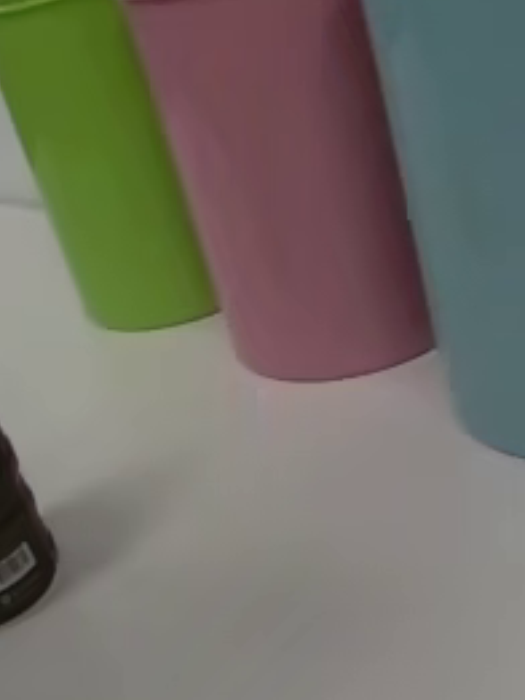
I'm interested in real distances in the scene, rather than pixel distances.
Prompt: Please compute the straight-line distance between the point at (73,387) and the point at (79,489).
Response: 12.5 centimeters

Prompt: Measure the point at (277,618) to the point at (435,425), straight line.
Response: 14.7 centimeters

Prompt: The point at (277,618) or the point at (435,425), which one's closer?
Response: the point at (277,618)

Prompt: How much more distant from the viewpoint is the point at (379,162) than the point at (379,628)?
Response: 13.0 centimeters

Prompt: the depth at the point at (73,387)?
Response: 67.1 centimeters

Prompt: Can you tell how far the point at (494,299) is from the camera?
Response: 44.9 centimeters

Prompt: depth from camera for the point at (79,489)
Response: 55.9 centimeters

